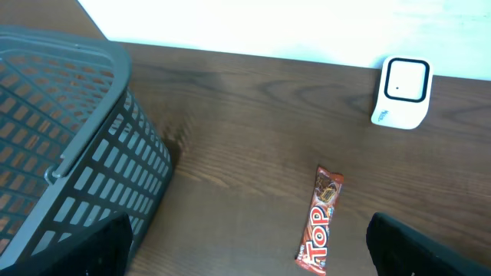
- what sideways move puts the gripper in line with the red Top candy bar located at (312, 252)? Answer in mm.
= right 109
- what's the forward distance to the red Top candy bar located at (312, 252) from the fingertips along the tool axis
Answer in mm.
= 216
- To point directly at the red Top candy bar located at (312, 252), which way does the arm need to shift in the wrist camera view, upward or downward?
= down
